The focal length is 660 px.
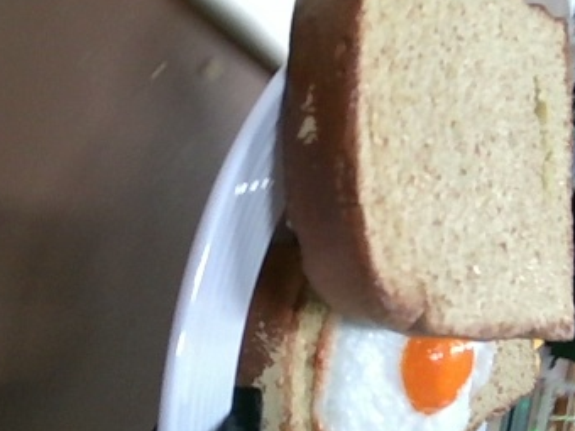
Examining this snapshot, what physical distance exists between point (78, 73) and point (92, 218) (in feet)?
0.15

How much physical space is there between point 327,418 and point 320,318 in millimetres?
26

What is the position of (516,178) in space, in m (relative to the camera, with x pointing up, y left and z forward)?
(0.010, -0.062, 0.182)

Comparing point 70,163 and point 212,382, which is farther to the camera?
point 70,163

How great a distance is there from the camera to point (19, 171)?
18.0cm

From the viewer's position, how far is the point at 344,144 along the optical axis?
0.426 feet

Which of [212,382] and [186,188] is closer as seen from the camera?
[212,382]

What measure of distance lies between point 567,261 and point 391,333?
0.219ft

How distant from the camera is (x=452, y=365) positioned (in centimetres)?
21.0

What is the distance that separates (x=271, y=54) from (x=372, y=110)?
0.528ft

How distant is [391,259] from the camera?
139 millimetres

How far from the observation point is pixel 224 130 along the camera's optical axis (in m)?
0.27

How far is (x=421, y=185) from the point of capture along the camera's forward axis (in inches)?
5.81

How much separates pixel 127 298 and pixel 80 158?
58 millimetres

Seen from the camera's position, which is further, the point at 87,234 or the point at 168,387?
the point at 87,234

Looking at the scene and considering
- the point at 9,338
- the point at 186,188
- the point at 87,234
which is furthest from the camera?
the point at 186,188

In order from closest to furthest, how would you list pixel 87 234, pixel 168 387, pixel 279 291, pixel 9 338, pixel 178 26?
pixel 168 387 < pixel 279 291 < pixel 9 338 < pixel 87 234 < pixel 178 26

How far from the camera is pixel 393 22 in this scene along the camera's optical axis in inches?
5.52

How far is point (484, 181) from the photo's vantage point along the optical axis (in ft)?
0.55

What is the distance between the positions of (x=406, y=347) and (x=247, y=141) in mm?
92

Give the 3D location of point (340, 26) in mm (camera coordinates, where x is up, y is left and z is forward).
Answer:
(38, -11, 132)

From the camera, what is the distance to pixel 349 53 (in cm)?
13.1

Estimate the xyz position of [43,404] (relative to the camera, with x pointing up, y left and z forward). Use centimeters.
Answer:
(-6.0, 7.7, 20.4)
